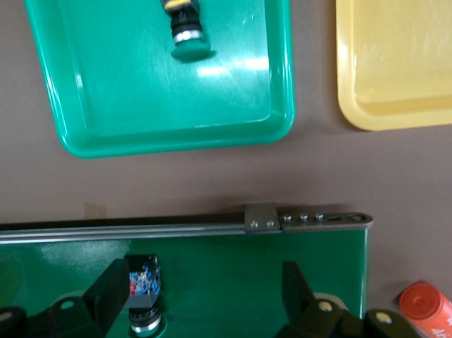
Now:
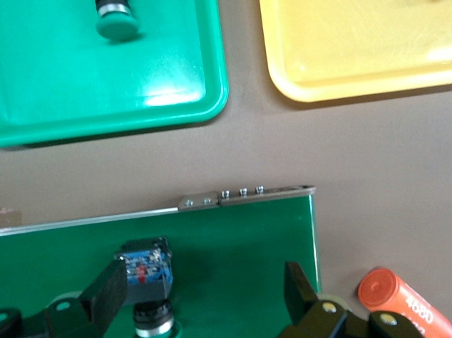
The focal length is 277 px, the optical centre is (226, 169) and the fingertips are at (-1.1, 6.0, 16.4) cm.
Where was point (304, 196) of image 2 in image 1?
[360, 229]
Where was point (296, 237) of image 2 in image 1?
[348, 264]
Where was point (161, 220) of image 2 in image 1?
[230, 239]
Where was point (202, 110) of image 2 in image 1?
[268, 134]
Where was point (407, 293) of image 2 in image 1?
[450, 312]
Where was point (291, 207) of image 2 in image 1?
[347, 239]
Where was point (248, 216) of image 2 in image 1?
[307, 243]
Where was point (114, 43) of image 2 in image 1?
[186, 61]
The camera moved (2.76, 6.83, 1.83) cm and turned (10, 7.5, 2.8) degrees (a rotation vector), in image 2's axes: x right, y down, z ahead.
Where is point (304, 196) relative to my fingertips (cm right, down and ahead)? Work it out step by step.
Match in image 1: (360, 229)
Lens distortion: small
With the camera's turn undone = (360, 229) rotated by (-10, -7.5, -2.8) degrees = (327, 271)
Disparity in y = 271 − 196 = 75 px
Pixels from centre = 271 − 169 = 102 px
Depth = (focal length × move down − pixels from centre × move ahead) / disparity = (277 × 6.83 − 102 × 1.83) / 75 = (1891.91 − 186.66) / 75 = 1705.25 / 75 = 22.7 cm
Right of the camera = (x − centre x) × depth / focal length = (304 − 226) × 22.7 / 277 = 6.4 cm
Down from the camera = (y − centre y) × depth / focal length = (196 − 169) × 22.7 / 277 = 2.2 cm
Offset = (right, down, depth) − fingertips = (6.4, 2.2, 22.7) − (-1.1, 6.0, 16.4) = (7.5, -3.8, 6.3) cm
Would closing now pinch that exact spot? no
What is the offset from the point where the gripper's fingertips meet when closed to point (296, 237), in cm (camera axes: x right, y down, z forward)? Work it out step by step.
Match in image 1: (348, 264)
Lens distortion: small
With the camera's turn undone = (348, 264) rotated by (-10, -7.5, -2.8) degrees = (320, 310)
Disparity in y = 310 − 237 = 73 px
Pixels from centre = 310 − 169 = 141 px
Depth = (focal length × move down − pixels from centre × move ahead) / disparity = (277 × 6.83 − 141 × 1.83) / 73 = (1891.91 − 258.03) / 73 = 1633.88 / 73 = 22.4 cm
Right of the camera = (x − centre x) × depth / focal length = (296 − 226) × 22.4 / 277 = 5.7 cm
Down from the camera = (y − centre y) × depth / focal length = (237 − 169) × 22.4 / 277 = 5.5 cm
Offset = (right, down, depth) − fingertips = (5.7, 5.5, 22.4) − (-1.1, 6.0, 16.4) = (6.8, -0.5, 6.0) cm
Would closing now pinch that exact spot? no
